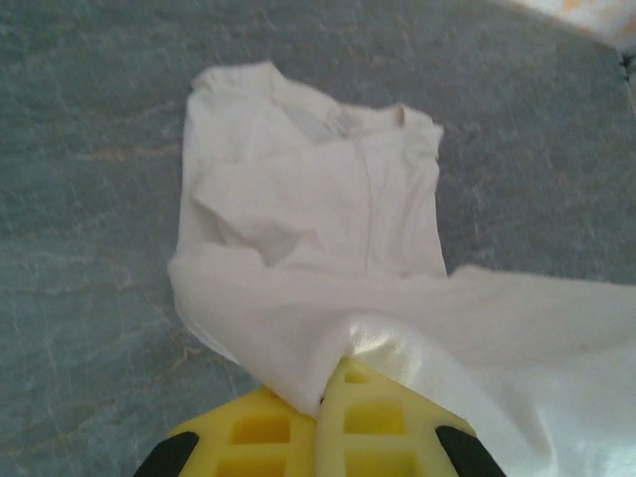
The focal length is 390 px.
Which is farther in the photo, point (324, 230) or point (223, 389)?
point (324, 230)

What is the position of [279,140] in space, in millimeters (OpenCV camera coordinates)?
(-31, -91, 360)

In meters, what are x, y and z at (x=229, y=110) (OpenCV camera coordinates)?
(-0.075, -0.115, 0.349)

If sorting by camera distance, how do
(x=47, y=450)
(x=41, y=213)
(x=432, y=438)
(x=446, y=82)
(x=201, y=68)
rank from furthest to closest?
(x=446, y=82)
(x=201, y=68)
(x=41, y=213)
(x=47, y=450)
(x=432, y=438)

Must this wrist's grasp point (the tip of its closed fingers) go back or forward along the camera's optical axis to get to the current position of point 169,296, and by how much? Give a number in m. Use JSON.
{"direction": "forward", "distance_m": 0.198}

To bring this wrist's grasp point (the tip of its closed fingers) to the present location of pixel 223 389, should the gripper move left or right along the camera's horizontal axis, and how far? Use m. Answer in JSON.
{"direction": "left", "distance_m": 0.068}

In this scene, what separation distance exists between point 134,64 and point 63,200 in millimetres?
132

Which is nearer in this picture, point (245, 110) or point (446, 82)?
point (245, 110)

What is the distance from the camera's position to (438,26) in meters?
0.49

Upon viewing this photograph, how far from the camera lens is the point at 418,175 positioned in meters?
0.41

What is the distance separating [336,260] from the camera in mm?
342

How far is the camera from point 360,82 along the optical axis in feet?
1.36

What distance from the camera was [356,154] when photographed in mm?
385

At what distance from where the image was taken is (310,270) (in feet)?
1.06

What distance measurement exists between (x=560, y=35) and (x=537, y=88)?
0.461ft

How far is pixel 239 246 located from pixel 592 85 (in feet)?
1.99

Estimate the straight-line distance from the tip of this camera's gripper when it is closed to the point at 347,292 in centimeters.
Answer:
23.6

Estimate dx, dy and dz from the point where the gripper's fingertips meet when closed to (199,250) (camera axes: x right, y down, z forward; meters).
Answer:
(-0.087, -0.026, 0.202)

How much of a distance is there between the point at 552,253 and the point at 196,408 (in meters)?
0.42

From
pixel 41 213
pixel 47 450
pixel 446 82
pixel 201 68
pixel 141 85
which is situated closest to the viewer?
pixel 47 450

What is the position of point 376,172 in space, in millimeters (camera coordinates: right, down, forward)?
(63, -67, 389)

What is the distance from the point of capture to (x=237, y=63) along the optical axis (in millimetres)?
366

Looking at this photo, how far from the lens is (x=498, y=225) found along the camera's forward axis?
1.436 ft

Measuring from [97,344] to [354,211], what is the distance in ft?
0.77

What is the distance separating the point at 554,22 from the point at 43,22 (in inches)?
26.39

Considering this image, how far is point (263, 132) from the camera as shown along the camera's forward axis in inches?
14.02

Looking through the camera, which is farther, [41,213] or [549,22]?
[549,22]
